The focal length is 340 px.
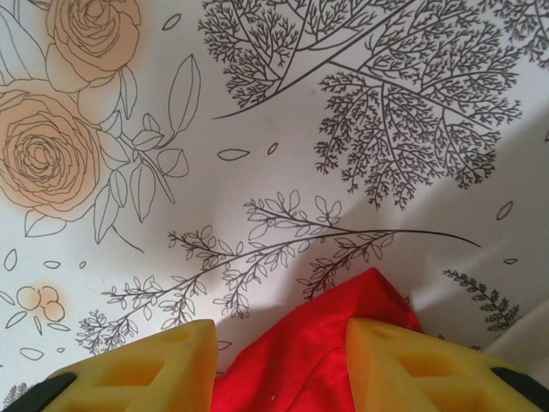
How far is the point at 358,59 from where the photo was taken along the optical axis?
0.276ft

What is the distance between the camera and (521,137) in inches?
3.31

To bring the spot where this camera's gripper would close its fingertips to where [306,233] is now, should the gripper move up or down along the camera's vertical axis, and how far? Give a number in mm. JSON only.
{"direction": "up", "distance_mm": 28}

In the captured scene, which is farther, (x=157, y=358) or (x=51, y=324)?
(x=51, y=324)

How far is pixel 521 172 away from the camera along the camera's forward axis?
8.6 cm

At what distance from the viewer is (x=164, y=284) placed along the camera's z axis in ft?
0.35

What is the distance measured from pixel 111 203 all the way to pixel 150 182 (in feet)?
0.05

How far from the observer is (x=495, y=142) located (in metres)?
0.09

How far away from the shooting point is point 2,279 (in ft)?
0.37

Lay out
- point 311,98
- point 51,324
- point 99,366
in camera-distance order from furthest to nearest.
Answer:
point 51,324, point 311,98, point 99,366

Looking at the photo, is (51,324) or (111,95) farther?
(51,324)

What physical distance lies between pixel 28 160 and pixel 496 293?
14.5cm

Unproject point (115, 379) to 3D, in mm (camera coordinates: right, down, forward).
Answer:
(-33, 35, 67)

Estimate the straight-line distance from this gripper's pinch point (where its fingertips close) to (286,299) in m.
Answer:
0.01

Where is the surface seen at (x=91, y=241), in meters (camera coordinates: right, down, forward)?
(-0.059, 0.011, 0.106)

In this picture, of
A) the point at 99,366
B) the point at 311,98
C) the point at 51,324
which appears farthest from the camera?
the point at 51,324

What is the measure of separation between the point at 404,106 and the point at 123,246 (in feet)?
0.30

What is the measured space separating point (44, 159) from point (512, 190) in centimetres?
13.4

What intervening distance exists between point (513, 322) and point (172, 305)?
103 millimetres

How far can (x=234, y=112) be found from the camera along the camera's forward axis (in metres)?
0.09

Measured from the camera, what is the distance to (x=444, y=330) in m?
0.10

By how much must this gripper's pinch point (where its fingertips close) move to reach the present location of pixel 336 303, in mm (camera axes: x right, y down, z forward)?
(16, -7, 3)

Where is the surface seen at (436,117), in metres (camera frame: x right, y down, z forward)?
(0.041, -0.023, 0.085)

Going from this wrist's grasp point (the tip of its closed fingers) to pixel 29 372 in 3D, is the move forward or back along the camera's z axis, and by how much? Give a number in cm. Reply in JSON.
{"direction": "forward", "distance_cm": 3.0}

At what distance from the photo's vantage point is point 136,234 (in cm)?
10.4

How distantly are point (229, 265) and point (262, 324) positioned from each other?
2.2 centimetres

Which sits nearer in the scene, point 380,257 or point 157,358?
point 157,358
